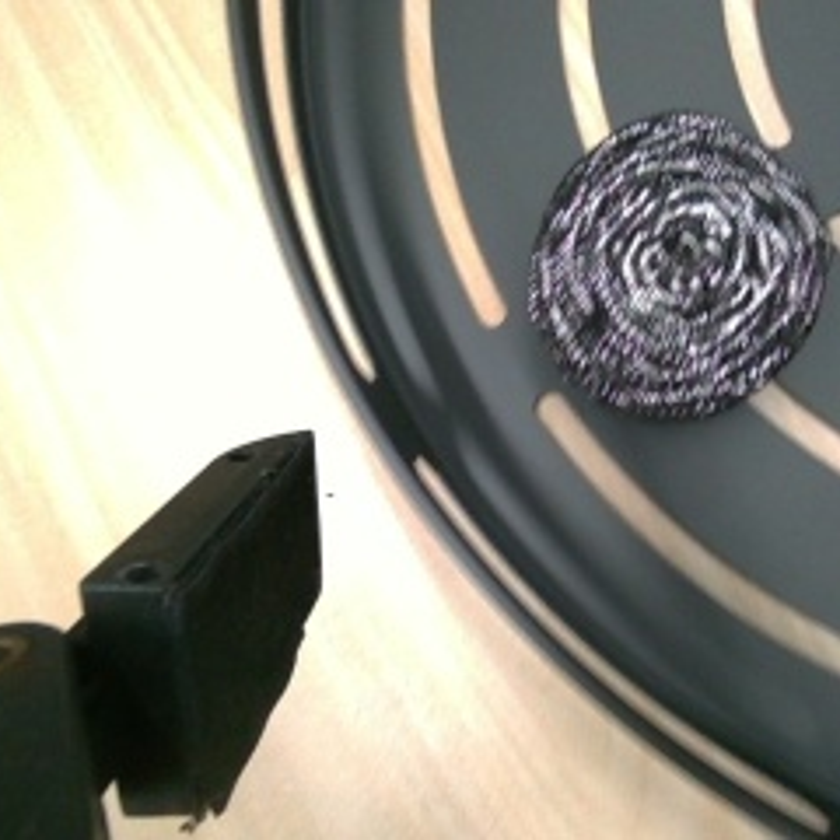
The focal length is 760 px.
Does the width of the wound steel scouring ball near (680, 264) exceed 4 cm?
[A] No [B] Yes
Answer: B
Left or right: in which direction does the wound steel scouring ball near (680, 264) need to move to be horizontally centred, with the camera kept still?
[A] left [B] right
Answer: A
